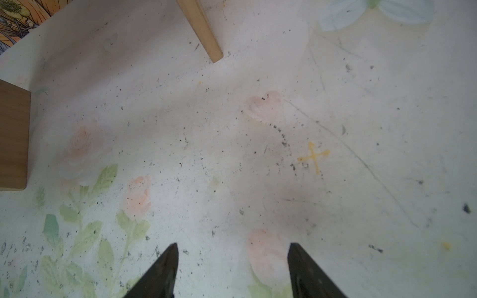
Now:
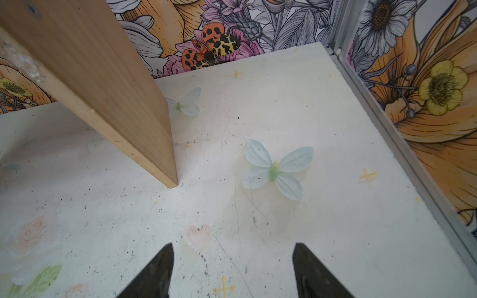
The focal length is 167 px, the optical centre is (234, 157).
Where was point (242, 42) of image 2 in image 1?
out of view
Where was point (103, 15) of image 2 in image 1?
out of view
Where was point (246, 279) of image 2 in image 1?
[346, 140]
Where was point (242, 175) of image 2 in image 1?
[318, 15]
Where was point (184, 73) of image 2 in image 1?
out of view
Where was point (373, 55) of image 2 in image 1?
out of view
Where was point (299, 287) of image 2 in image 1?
on the gripper
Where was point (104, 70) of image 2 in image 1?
out of view
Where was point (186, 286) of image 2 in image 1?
[261, 161]
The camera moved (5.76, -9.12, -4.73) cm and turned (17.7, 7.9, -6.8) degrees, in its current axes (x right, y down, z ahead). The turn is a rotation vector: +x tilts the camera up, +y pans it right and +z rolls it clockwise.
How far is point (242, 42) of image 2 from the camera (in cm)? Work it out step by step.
Match in image 1: out of view, so can't triangulate
Depth ≈ 40.1 cm
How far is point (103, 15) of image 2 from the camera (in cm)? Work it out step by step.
Match in image 1: out of view, so can't triangulate
Depth ≈ 20.4 cm
